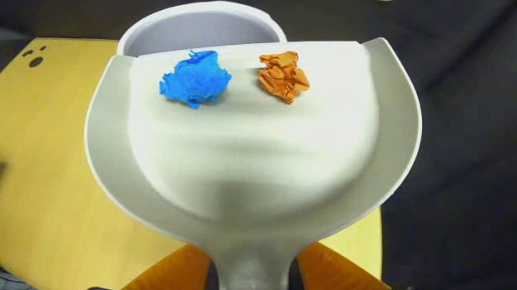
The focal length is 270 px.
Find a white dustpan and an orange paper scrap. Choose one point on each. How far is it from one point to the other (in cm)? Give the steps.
White dustpan: pixel (249, 173), depth ≈ 15.1 cm
Orange paper scrap: pixel (282, 80), depth ≈ 16.7 cm
Offset in the image plane ≈ 6.7 cm
Depth offset = 16.7 - 15.1 = 1.6 cm
Straight-line distance = √(offset in the image plane² + depth offset²) = √(6.7² + 1.6²) = 6.9 cm
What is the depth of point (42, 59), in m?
0.554
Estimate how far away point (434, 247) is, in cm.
47.1
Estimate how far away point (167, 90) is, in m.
0.171
